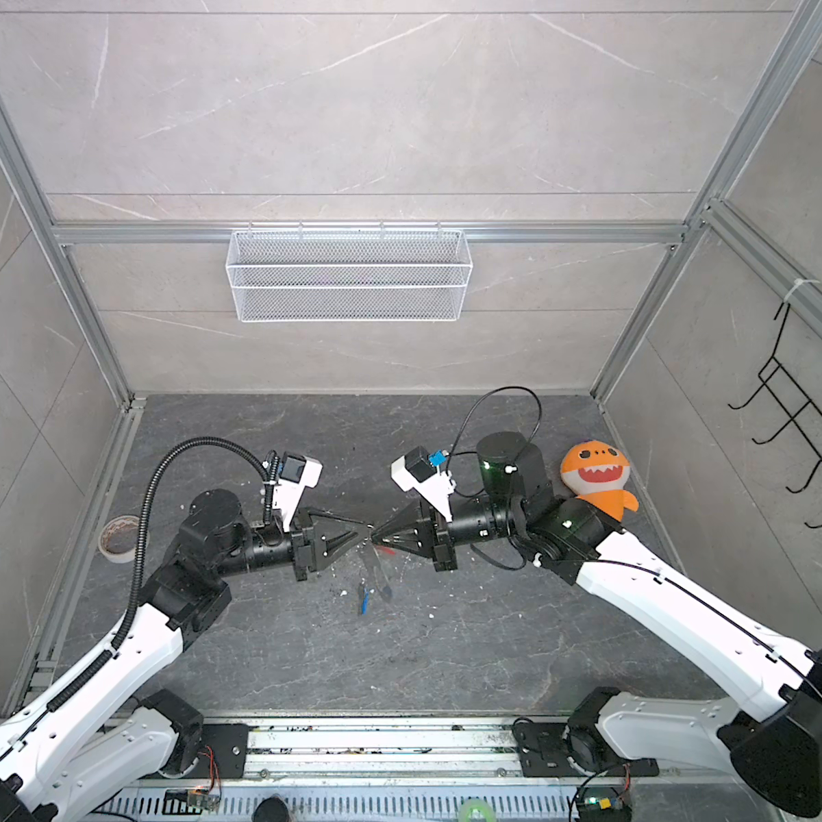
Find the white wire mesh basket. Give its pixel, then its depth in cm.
(427, 281), 90.1 cm
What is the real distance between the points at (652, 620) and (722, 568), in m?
0.578
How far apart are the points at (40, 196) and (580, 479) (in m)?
1.138
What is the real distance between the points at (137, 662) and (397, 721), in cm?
46.9
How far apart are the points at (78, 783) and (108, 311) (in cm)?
89.3
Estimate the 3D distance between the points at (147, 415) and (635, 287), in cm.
111.7
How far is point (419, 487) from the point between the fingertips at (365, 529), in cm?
10.4
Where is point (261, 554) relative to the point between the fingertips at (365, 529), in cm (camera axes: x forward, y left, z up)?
-5.4, 12.7, -2.0
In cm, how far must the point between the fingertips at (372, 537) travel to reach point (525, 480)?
21.1
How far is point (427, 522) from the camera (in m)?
0.608
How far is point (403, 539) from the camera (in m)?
0.654
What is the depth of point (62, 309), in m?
1.020
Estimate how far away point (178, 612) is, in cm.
53.2
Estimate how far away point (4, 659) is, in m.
0.787
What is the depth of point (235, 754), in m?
0.745
